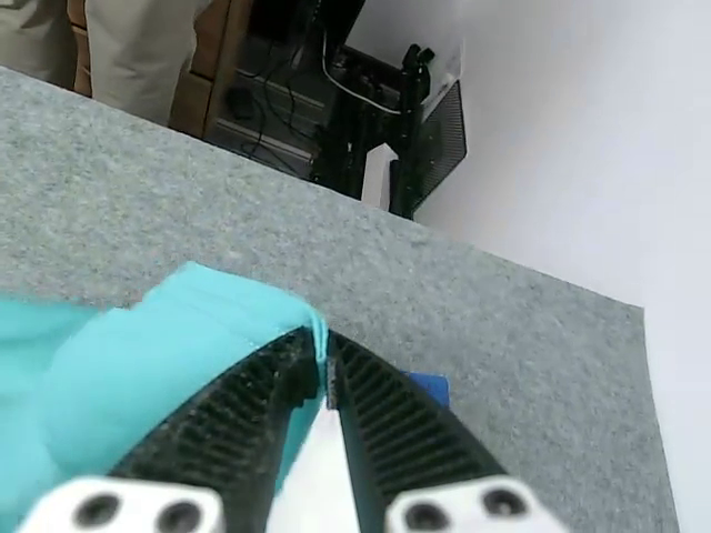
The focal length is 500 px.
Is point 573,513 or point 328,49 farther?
point 328,49

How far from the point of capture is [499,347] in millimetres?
467

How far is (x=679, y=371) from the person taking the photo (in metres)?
0.49

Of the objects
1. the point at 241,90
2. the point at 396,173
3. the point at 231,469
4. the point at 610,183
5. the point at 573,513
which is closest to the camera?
the point at 231,469

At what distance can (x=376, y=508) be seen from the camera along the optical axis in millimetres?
82

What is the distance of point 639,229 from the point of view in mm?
580

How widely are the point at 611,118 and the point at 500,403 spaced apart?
0.44 metres

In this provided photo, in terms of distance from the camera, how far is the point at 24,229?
37.7 centimetres

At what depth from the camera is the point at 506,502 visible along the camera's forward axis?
0.08 meters

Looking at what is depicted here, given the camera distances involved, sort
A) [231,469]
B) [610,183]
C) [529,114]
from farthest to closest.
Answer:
[529,114]
[610,183]
[231,469]

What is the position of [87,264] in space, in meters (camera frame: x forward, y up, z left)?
(0.382, -0.004, 0.198)

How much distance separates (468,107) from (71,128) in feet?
2.59

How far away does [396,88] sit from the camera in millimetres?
1311

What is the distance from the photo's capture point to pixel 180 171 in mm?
443

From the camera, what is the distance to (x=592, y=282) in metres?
0.62

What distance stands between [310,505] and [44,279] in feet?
0.81

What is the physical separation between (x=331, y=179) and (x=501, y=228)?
461 millimetres

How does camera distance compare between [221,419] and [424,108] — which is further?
[424,108]

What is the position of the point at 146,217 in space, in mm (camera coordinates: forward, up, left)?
(414, 35, 167)

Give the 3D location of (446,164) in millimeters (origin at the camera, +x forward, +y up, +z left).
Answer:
(1026, 193, -194)

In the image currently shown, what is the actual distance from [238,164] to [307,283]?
0.13 metres

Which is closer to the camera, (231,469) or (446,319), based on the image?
(231,469)

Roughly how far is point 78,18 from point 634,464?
3.254 ft
